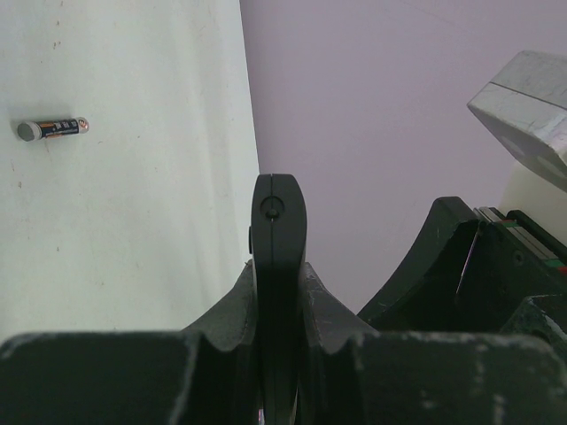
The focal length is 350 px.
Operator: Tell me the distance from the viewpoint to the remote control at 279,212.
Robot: 89 mm.
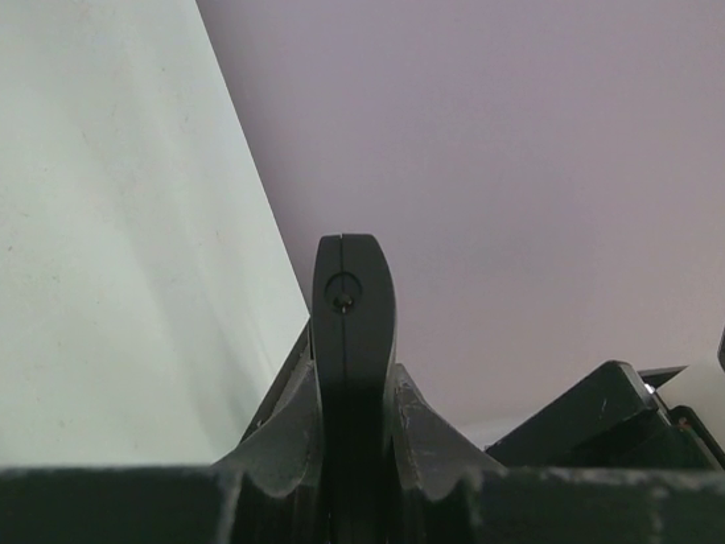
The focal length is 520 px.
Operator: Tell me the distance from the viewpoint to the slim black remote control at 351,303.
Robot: 85 mm.
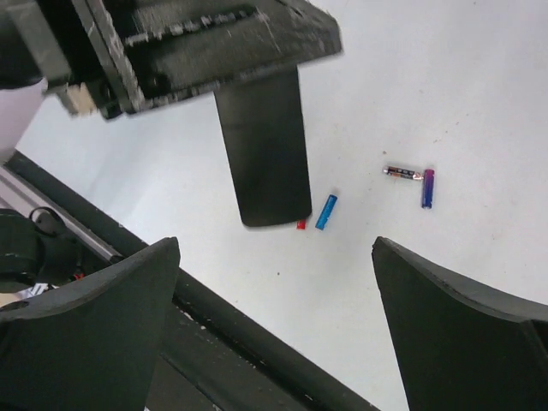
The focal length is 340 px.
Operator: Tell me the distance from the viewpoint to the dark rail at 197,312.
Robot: 429 mm.
